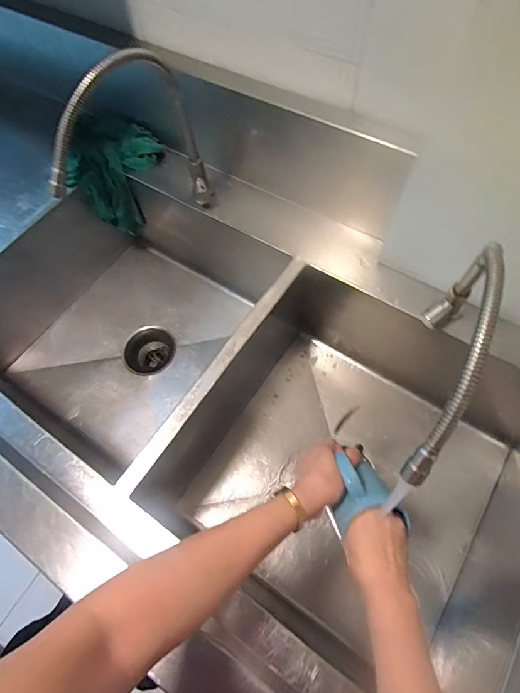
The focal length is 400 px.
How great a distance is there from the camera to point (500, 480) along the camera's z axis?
27.14 inches

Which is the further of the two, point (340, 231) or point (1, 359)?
point (1, 359)

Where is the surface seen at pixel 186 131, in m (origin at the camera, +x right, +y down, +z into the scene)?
(-0.118, -0.344, 0.643)

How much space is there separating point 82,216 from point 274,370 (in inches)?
19.19

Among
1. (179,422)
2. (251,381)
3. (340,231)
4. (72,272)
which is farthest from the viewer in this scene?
(72,272)

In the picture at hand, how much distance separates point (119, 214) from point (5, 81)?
40.0cm

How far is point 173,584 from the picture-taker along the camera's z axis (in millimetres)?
309

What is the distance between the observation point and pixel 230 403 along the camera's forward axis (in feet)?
2.426

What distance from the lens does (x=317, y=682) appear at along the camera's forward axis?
1.381ft

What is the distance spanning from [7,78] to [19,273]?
0.467m

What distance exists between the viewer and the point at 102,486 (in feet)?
1.709

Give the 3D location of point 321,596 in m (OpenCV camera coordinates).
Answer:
(0.099, 0.400, 0.641)

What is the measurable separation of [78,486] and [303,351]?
480 mm

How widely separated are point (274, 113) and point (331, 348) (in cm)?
44.8

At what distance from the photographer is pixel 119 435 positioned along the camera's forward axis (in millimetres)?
790

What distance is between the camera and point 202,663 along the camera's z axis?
424 millimetres

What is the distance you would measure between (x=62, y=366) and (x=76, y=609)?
2.105ft

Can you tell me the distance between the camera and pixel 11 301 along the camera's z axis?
77.6 cm

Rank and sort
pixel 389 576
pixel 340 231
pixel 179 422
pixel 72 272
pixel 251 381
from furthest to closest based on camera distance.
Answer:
pixel 72 272 > pixel 251 381 > pixel 340 231 > pixel 179 422 > pixel 389 576

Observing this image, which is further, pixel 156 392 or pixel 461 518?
pixel 156 392

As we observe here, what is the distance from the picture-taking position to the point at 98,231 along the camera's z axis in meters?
0.840

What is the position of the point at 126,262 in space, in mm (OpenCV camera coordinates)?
(-306, -192, 921)
